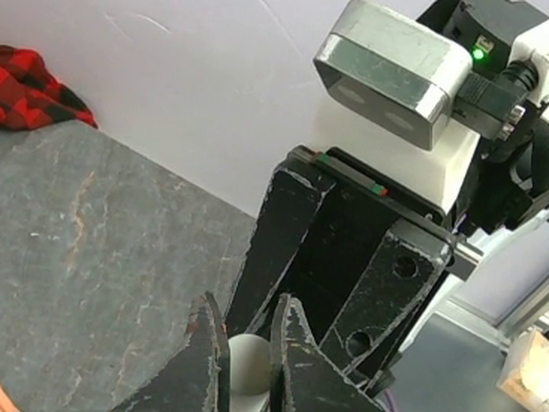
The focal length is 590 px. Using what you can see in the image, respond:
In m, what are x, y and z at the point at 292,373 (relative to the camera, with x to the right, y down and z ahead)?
(0.003, 0.027, 0.094)

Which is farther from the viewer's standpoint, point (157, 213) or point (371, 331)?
point (157, 213)

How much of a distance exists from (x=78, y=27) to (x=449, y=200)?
2.490 ft

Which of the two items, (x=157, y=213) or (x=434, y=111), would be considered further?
(x=157, y=213)

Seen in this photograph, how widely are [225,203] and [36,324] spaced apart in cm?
33.9

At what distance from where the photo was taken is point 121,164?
0.813m

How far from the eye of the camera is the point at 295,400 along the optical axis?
0.083 meters

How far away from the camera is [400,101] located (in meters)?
0.168

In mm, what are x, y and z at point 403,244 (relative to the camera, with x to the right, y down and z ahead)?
(42, 13, 192)

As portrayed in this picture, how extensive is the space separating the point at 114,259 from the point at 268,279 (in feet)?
1.649

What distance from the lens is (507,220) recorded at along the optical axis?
32.8cm

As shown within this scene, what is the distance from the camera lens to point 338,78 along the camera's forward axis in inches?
7.12

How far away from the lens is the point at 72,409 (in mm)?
526

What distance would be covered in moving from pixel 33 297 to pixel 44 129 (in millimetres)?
292

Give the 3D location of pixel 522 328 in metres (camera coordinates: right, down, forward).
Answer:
(0.366, 0.181, 0.859)

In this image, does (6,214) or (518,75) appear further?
(6,214)

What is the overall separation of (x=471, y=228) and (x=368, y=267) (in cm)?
15.7

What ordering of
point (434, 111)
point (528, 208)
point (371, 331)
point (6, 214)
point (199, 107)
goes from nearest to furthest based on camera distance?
1. point (434, 111)
2. point (371, 331)
3. point (528, 208)
4. point (6, 214)
5. point (199, 107)

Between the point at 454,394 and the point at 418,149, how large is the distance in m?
0.626

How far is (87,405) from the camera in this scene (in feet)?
1.756

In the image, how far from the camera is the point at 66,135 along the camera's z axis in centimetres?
80.8

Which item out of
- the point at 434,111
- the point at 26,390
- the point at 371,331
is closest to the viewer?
the point at 434,111

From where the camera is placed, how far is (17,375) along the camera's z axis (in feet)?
1.736
